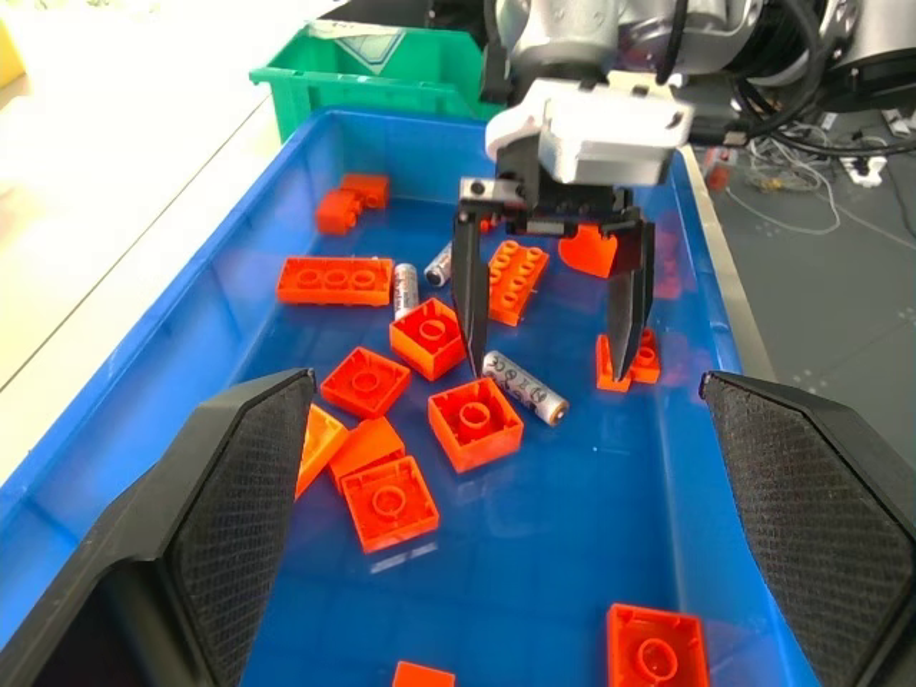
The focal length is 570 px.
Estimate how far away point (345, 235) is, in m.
0.354
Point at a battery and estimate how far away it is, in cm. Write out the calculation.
Position in the image: (525, 388)
Edges: (484, 357), (563, 416)
Size in the image = sqrt((563 - 484)**2 + (416 - 357)**2) = 99 px
True size ~ 4.6 cm
Depth = focal length * true size / size in the image = 570 * 4.6 / 99 = 26.5 cm
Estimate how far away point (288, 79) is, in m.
0.356
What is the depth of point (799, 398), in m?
0.080
